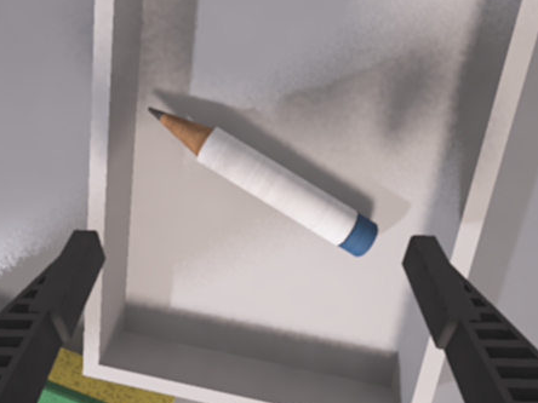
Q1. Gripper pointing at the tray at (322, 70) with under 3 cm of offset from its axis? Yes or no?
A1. no

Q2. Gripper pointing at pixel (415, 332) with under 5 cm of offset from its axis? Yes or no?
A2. no

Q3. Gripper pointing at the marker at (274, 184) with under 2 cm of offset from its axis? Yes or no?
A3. yes

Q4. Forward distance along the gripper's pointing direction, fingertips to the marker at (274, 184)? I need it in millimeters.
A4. 36

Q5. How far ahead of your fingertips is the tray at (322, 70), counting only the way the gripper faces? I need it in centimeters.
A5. 6.7

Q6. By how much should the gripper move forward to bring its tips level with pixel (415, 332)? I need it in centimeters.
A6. 0.9

